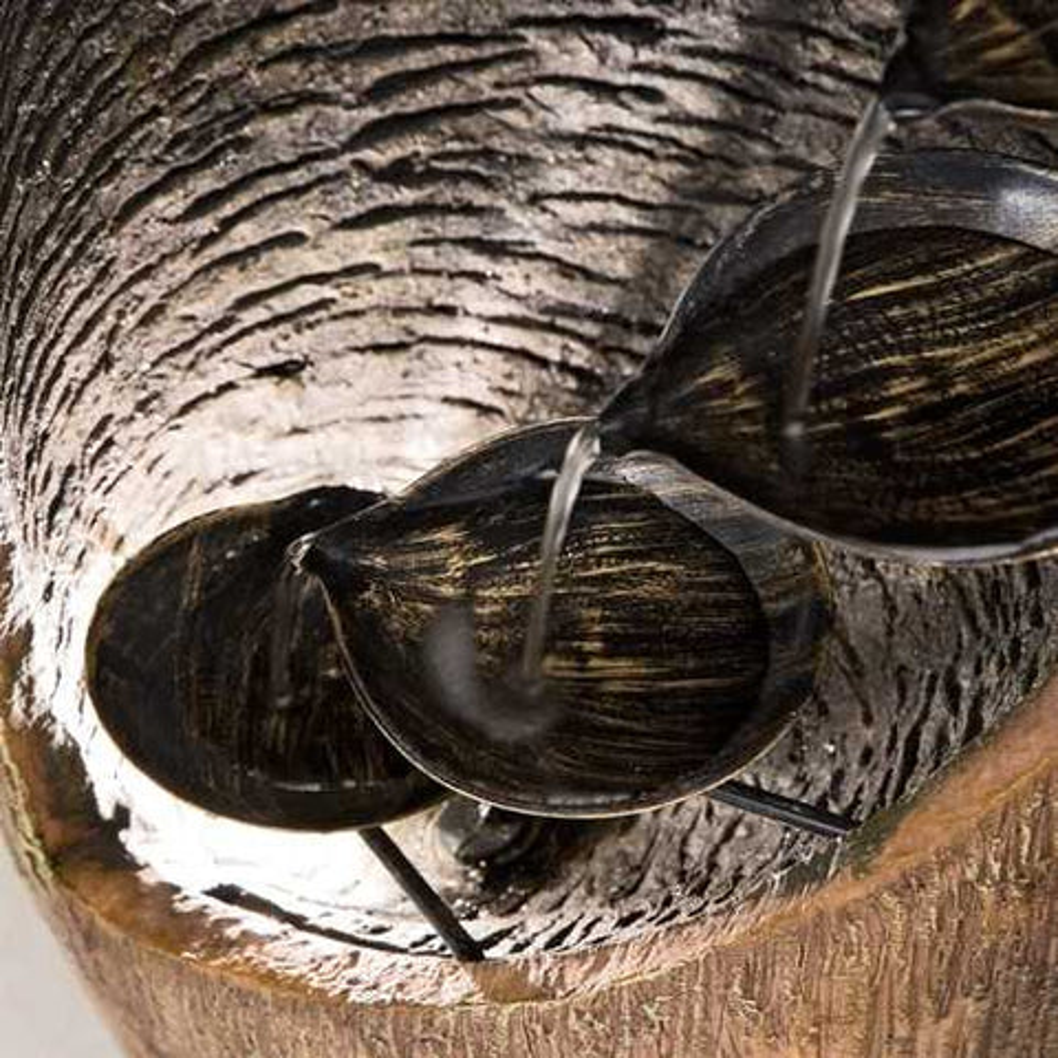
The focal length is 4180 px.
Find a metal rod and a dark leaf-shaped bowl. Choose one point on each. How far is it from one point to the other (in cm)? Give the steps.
Metal rod: pixel (783, 810), depth ≈ 154.9 cm
Dark leaf-shaped bowl: pixel (616, 644), depth ≈ 153.2 cm
Offset in the image plane ≈ 8.8 cm
Depth offset = 154.9 - 153.2 = 1.7 cm
Straight-line distance = sqrt(offset in the image plane^2 + depth offset^2) = sqrt(8.8^2 + 1.7^2) = 9.0 cm
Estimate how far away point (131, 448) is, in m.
1.710
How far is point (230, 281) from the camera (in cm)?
174.5
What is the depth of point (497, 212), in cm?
177.4
